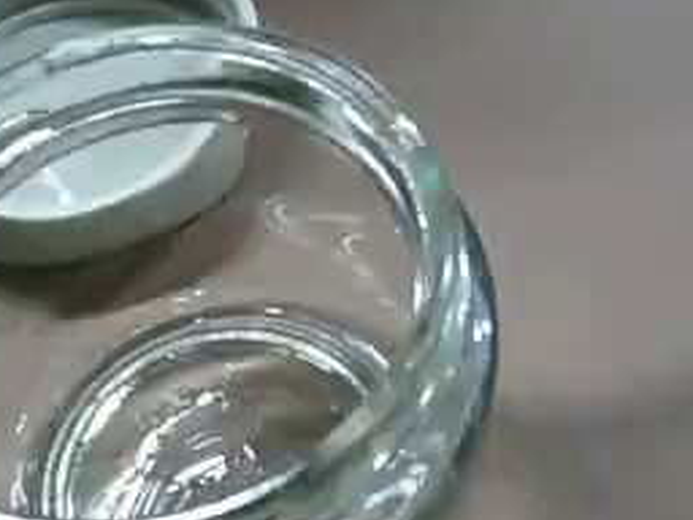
Depth of the surface at [518, 510] from the viewer, in millimeters? Roughly is fine. Leave out the unit.
175

the depth at the surface at [569, 488], in millimeters? Roughly is fine. Leave out the unit.
177

Say which is nearer to the lens: the surface at [542, 342] or the surface at [580, 60].
surface at [542, 342]

How far from the camera would you say the surface at [125, 236] is, in millimeters? Roughly is fine. Leave out the unit.
204

How far away does the surface at [621, 142] sit from the point where this was shot, in millimeters? Roughly is fine. Leave out the unit.
219

Estimate the distance from the camera to the surface at [553, 147]. Report lengths in millimeters. Roughly is fine. Leave out the unit.
219

Length of the straight line joining the surface at [542, 342] and the surface at [569, 488], in millimeters? Roughly is fine. Leave out the unit.
28

Please give distance of the surface at [553, 147] from the surface at [125, 236]. Report lengths in millimeters. Roughly is fine. Leave out the unit.
89

